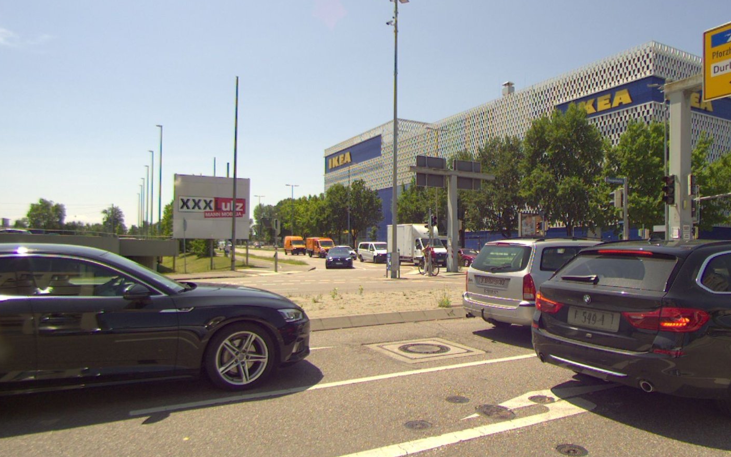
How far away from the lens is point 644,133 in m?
54.9

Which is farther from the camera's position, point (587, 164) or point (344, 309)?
point (587, 164)

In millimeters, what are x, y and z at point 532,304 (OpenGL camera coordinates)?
(1635, -715, -4900)

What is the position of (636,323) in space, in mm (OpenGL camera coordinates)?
(2145, -718, -3893)

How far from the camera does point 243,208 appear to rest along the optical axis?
37.8 meters

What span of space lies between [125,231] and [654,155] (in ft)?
167

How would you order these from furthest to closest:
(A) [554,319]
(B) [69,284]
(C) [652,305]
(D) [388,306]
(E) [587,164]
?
(E) [587,164], (D) [388,306], (B) [69,284], (A) [554,319], (C) [652,305]

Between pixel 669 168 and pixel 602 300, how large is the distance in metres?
12.1

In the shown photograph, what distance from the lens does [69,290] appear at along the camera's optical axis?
5.60 m

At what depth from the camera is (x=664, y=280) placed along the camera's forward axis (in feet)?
12.6

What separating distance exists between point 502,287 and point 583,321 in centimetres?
292

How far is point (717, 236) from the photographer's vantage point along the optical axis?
2972 inches

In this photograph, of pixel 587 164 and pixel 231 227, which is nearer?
pixel 231 227

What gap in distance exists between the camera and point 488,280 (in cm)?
749

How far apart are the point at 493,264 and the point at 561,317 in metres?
2.97

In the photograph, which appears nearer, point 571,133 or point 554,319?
point 554,319

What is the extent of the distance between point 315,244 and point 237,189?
24.7m

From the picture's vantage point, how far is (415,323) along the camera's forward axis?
8524mm

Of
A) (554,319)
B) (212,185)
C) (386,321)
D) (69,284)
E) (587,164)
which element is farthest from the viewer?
(587,164)

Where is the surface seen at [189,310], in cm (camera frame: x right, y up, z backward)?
(-163, -73, -491)

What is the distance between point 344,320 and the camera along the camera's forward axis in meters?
8.55

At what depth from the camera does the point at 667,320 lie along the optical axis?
3782mm

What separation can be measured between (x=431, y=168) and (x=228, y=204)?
603 inches
